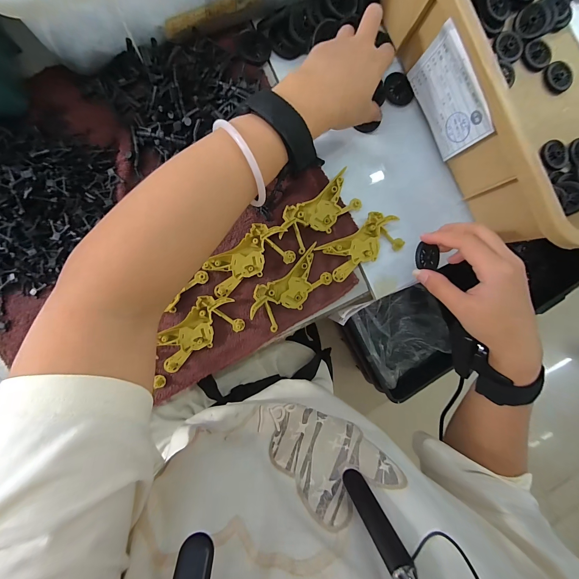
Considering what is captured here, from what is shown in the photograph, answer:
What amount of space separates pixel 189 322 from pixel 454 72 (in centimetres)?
36.6

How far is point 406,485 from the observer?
0.705ft

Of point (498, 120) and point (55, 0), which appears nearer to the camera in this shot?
point (55, 0)

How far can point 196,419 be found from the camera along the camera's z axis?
0.33 m

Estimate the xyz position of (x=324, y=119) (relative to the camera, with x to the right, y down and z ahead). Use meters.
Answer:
(0.028, -0.136, 0.222)

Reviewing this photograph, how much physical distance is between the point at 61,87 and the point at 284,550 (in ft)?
1.44

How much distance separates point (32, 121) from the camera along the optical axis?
0.28 metres

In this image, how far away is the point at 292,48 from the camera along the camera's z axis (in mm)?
309

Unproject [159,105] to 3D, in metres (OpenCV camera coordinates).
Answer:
(-0.127, -0.180, 0.272)

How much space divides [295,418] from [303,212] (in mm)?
223

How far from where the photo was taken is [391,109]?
33.5 cm

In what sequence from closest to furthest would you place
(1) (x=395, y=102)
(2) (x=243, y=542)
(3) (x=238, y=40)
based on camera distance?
(2) (x=243, y=542), (3) (x=238, y=40), (1) (x=395, y=102)

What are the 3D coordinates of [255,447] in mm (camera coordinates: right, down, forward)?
(-32, 149, 261)

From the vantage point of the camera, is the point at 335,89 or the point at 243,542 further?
the point at 335,89

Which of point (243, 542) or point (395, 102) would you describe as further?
point (395, 102)

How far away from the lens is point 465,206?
349 mm

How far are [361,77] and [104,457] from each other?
0.32 m

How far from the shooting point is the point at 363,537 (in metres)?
0.19

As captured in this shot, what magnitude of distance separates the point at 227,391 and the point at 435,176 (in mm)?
400

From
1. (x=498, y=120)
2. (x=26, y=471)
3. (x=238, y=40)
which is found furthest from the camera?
(x=238, y=40)

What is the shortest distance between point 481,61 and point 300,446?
1.236 ft

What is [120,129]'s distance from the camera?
0.29 m

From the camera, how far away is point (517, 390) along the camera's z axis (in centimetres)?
26.3
